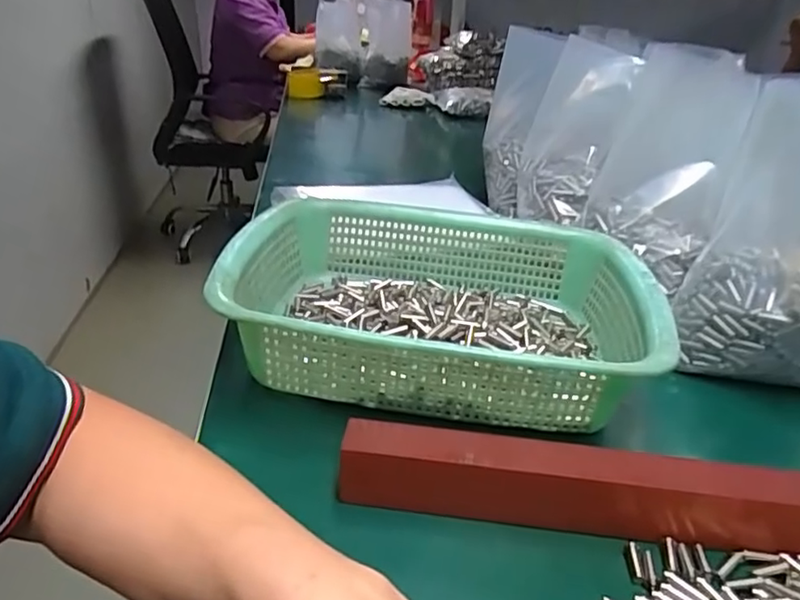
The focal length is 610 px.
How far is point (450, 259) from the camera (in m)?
0.41
